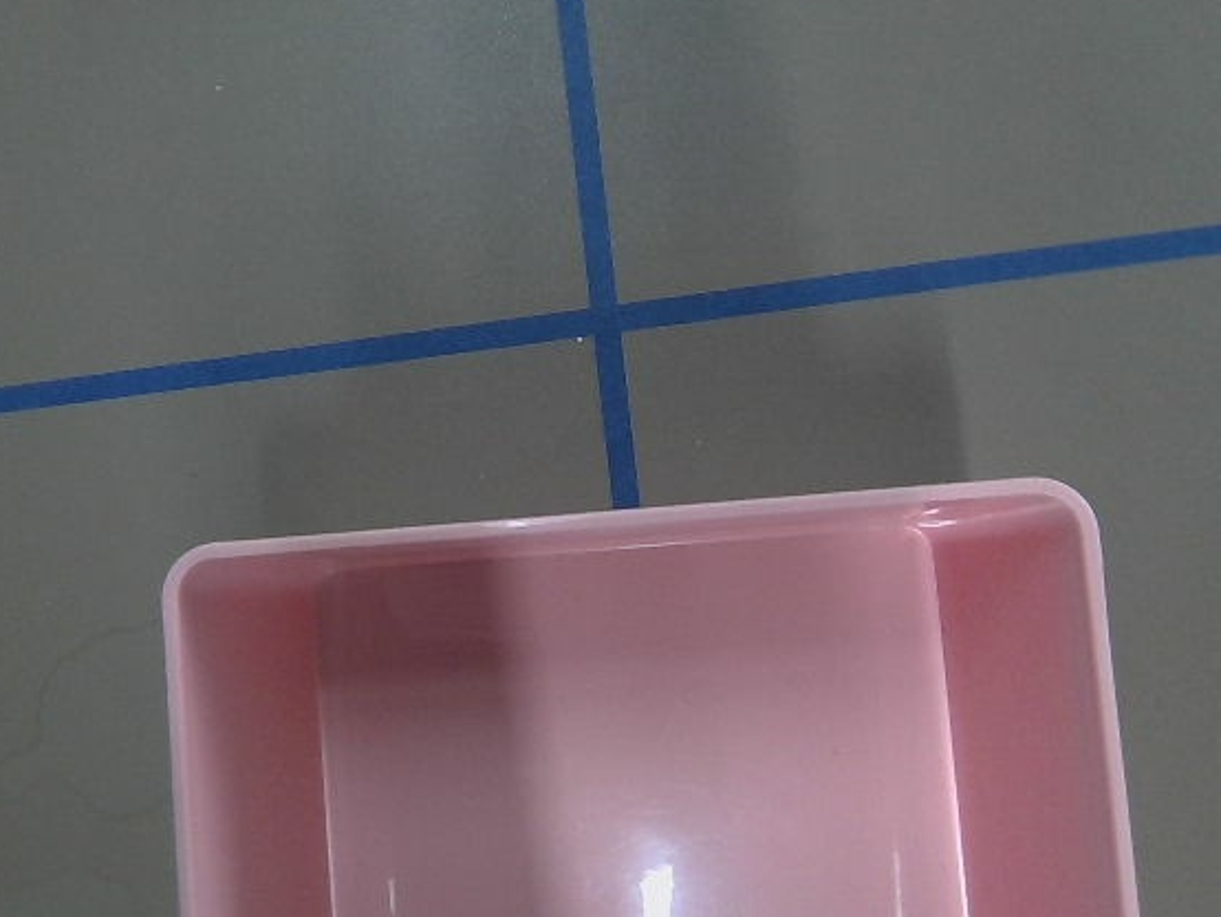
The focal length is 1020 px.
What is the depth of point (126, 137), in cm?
39.7
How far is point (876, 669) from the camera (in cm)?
35.6
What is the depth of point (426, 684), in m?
0.373
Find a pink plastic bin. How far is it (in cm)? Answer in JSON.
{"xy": [759, 752], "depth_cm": 35.8}
